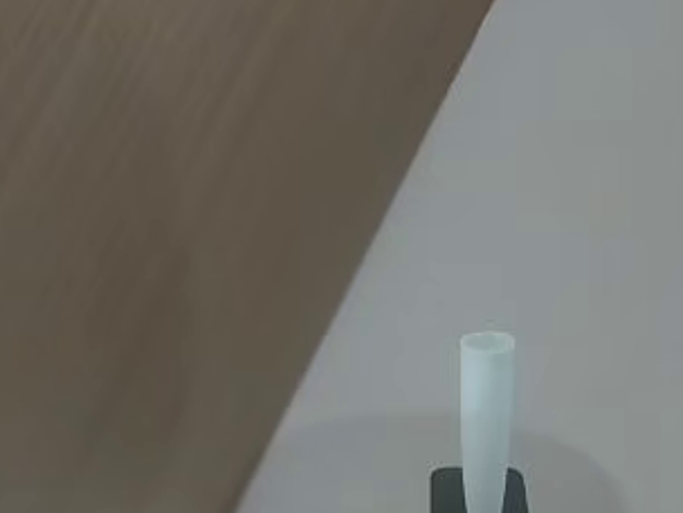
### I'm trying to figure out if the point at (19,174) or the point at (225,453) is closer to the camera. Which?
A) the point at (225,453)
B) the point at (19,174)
B) the point at (19,174)

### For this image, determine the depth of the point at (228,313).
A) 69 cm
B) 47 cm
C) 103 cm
A) 69 cm

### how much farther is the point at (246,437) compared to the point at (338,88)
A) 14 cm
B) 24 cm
A) 14 cm

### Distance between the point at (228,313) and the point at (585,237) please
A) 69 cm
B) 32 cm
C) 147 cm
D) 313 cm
B) 32 cm

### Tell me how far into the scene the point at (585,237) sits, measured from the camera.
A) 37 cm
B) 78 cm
B) 78 cm

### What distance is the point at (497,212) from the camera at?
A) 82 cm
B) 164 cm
A) 82 cm

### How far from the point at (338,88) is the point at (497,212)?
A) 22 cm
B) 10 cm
A) 22 cm

